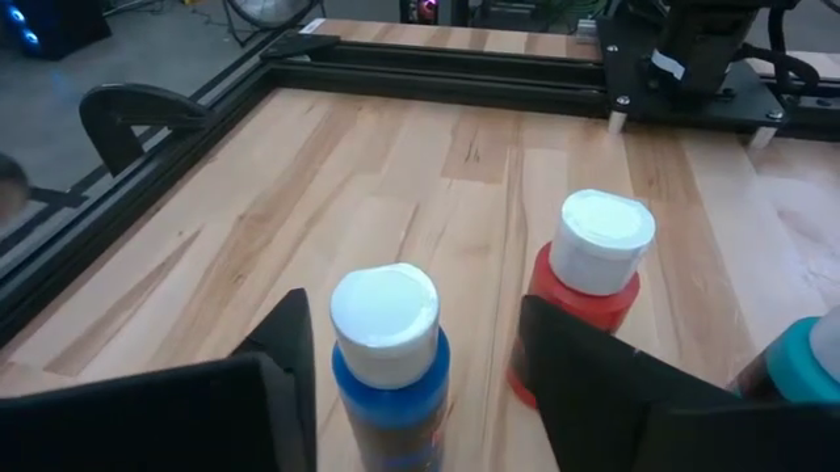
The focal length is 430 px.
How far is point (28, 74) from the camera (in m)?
2.433
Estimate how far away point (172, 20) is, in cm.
303.8
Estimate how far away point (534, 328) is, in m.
0.096
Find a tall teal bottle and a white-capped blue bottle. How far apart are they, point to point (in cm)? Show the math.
Tall teal bottle: at (792, 374), depth ≈ 11.8 cm
White-capped blue bottle: at (391, 346), depth ≈ 9.6 cm
Offset across the image ≈ 11.1 cm
Depth offset = 11.8 − 9.6 = 2.2 cm
Distance = √(offset across the image² + depth offset²) = √(11.1² + 2.2²) = 11.3 cm
